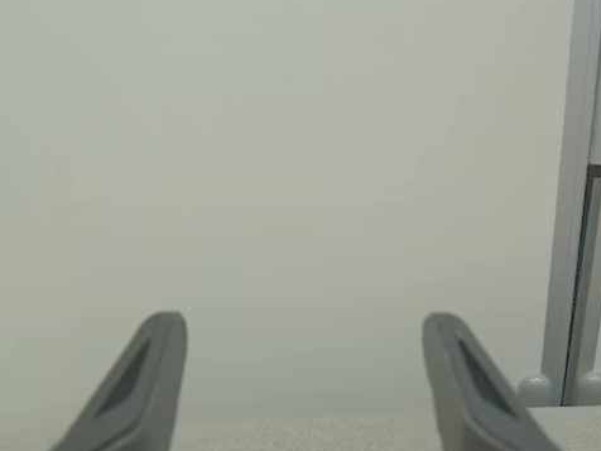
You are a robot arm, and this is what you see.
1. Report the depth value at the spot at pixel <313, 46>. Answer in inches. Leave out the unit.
24.8
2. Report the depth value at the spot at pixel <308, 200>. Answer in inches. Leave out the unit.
26.3
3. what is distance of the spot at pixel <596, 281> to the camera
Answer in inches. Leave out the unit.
26.7
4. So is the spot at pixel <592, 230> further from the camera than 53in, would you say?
Nope
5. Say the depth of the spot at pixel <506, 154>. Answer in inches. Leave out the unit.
25.4
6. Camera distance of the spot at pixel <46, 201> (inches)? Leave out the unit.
26.9
